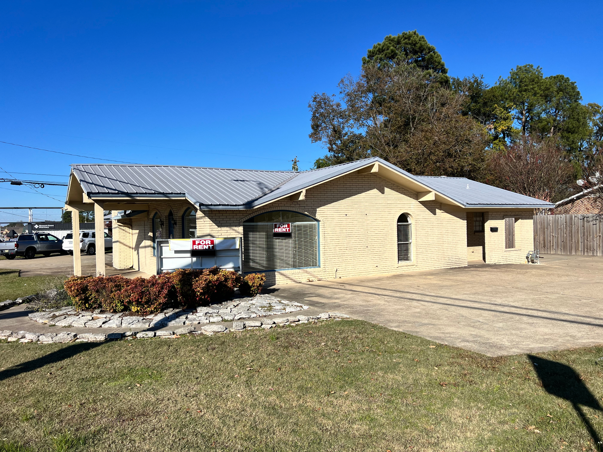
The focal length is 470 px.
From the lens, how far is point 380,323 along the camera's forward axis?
882 centimetres

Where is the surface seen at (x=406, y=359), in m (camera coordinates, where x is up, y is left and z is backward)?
(-1.84, -1.44, -6.47)

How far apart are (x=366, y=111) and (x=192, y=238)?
93.8 ft

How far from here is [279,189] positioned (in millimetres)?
15445

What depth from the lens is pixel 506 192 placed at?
73.8ft

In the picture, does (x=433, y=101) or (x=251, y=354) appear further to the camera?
(x=433, y=101)

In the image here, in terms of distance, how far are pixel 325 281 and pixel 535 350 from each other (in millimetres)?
9106

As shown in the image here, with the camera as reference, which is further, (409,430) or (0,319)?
(0,319)

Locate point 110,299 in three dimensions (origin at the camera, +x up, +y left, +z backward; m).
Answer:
(-1.53, 3.96, -9.76)

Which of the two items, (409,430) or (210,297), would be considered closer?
(409,430)

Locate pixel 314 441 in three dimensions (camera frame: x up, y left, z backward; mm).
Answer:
(-1929, -115, -4223)

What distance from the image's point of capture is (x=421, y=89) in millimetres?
38250

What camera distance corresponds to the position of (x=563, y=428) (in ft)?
14.2

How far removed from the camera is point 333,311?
10.1 meters

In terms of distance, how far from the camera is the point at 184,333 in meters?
8.17

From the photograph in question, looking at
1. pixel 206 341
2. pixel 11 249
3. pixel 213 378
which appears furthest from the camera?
pixel 11 249

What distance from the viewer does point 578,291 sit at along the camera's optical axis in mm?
12367

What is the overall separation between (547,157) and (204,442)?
3534cm

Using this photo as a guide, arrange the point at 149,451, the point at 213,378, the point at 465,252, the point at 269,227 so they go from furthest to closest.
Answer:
1. the point at 465,252
2. the point at 269,227
3. the point at 213,378
4. the point at 149,451

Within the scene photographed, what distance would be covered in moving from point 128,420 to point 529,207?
19833 millimetres

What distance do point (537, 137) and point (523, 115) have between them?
1427 cm

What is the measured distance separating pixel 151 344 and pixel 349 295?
19.7 ft

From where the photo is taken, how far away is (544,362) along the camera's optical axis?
6148 mm
